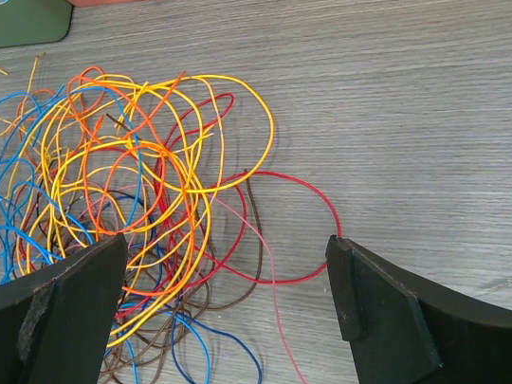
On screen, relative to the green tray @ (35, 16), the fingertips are lower.
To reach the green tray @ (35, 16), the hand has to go left.
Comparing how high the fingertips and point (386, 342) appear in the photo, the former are higher.
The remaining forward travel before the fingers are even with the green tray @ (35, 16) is 23 cm.
